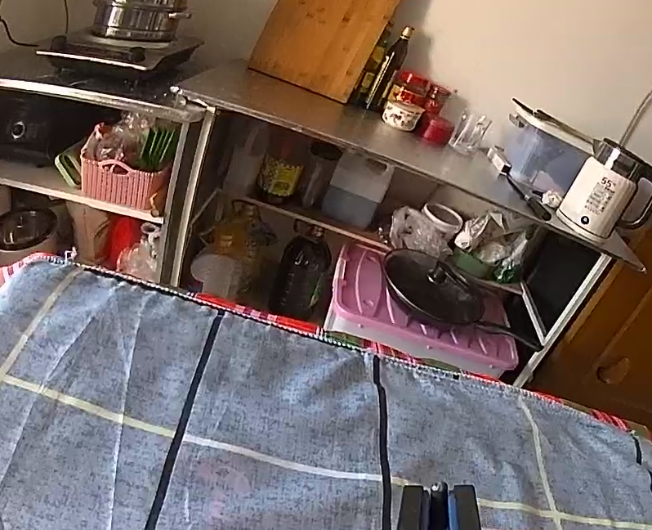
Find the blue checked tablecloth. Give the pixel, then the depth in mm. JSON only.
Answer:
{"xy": [122, 453], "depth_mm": 322}

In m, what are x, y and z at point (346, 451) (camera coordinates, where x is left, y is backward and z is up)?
(-0.013, -0.381, -0.147)

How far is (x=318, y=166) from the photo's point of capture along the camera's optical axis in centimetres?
144.0

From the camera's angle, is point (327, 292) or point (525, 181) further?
point (327, 292)

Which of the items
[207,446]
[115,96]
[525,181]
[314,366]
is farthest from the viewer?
[525,181]

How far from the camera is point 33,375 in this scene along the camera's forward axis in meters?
0.352

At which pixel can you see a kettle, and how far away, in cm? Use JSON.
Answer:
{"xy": [612, 191], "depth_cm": 104.0}

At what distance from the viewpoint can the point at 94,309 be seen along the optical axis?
427mm

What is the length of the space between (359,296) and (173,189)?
1.827ft

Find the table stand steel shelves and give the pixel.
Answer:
(367, 126)

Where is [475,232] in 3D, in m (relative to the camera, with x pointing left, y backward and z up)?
(-0.428, -1.421, 0.101)

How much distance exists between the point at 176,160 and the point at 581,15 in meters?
1.184

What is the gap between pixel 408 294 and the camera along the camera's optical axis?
1269 millimetres

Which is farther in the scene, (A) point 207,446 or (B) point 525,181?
(B) point 525,181

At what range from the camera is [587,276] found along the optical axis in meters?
1.178

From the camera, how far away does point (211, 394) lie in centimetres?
39.2

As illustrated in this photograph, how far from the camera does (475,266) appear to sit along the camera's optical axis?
146.8 cm

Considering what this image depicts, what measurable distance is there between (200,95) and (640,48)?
1267 mm

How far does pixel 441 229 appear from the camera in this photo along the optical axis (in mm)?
1462

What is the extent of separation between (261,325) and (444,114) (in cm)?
116.3
